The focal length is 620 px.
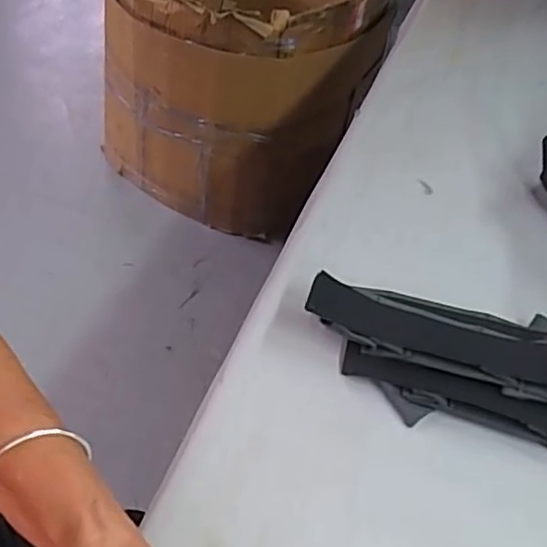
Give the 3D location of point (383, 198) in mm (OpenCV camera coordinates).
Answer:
(114, -80, 667)

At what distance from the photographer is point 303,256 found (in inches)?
23.10

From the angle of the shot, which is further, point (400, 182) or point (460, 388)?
point (400, 182)

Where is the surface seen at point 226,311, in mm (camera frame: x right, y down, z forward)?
(-114, 86, 1463)

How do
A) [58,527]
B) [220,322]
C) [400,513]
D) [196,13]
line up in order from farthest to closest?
[220,322], [196,13], [400,513], [58,527]

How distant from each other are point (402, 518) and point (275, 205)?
118.3 cm

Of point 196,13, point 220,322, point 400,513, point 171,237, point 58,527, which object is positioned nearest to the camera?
point 58,527

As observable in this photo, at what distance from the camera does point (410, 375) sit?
1.584ft

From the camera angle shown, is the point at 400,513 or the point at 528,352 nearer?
the point at 400,513

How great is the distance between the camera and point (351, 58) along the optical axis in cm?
145.8

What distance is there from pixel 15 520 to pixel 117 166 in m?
1.580

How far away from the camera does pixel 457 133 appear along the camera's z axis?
753 mm

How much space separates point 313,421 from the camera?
46.6cm

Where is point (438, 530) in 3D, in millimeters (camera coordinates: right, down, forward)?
(104, 164, 425)

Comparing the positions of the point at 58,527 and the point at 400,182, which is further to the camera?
the point at 400,182

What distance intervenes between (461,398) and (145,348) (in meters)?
1.013

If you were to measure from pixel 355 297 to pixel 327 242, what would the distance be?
0.366ft

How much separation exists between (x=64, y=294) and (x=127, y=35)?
653 millimetres

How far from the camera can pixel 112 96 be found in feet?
5.419

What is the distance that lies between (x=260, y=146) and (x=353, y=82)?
0.934ft

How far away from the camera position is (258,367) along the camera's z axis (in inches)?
19.31

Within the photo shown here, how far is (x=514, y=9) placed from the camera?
108.6 cm

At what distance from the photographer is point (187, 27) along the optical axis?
4.313 feet
